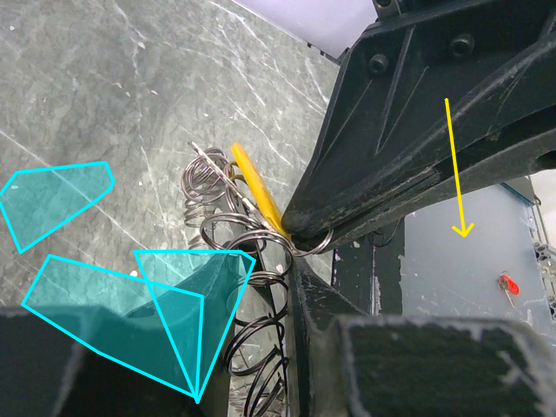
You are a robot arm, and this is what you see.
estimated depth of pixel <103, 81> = 15.3 inches
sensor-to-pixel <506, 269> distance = 24.5 inches
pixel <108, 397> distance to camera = 1.6 inches
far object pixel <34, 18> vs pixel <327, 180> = pixel <34, 18>
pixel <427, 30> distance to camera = 4.3 inches
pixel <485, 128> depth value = 3.6 inches
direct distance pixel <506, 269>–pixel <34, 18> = 31.8 inches
